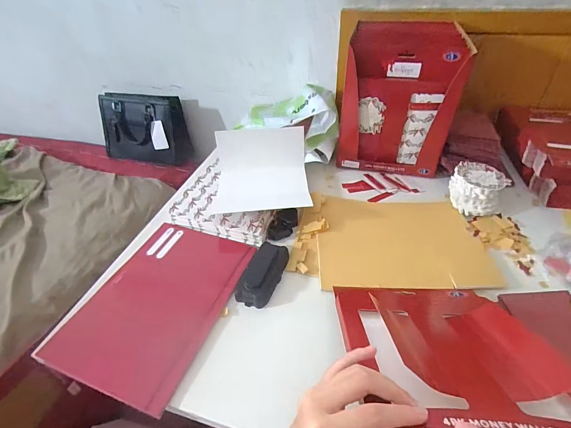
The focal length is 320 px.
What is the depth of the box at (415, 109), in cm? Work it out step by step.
Endpoints: (406, 21), (406, 174)
Real size ≈ 30.6 cm
Apparent size = 174 - 21 = 153 px
Depth = focal length × real size / apparent size = 320 × 30.6 / 153 = 64.0 cm
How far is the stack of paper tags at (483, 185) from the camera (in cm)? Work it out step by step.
Endpoints: (448, 184), (510, 184)
Real size ≈ 11.1 cm
Apparent size = 510 - 448 = 62 px
Depth = focal length × real size / apparent size = 320 × 11.1 / 62 = 57.3 cm
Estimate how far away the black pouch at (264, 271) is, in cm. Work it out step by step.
Endpoints: (279, 245), (245, 305)
Real size ≈ 10.4 cm
Apparent size = √((279 - 245)² + (305 - 245)²) = 69 px
Depth = focal length × real size / apparent size = 320 × 10.4 / 69 = 48.2 cm
